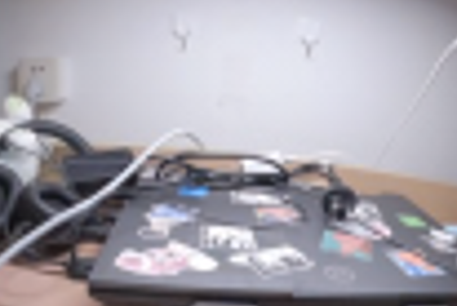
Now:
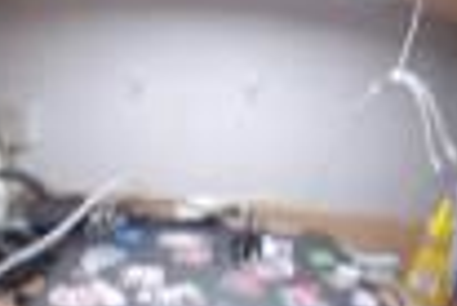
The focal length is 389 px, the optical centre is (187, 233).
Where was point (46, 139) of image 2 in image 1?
[79, 95]
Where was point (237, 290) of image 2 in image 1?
[343, 251]
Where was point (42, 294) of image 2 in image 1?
[103, 259]
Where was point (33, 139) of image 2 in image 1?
[64, 95]
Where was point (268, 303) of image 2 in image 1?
[382, 266]
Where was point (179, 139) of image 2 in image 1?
[231, 95]
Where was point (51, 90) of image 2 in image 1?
[85, 42]
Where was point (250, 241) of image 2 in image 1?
[344, 198]
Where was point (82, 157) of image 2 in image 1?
[120, 114]
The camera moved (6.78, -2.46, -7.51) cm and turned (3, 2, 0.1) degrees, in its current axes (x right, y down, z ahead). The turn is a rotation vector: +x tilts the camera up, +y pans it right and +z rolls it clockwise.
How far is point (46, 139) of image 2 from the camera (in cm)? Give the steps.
Same point in image 1: (79, 95)
Lens distortion: too large to triangulate
Depth by eye ≈ 74.1 cm
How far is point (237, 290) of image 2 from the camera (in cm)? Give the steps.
Same point in image 1: (343, 251)
Lens distortion: too large to triangulate
Depth by eye ≈ 37.8 cm
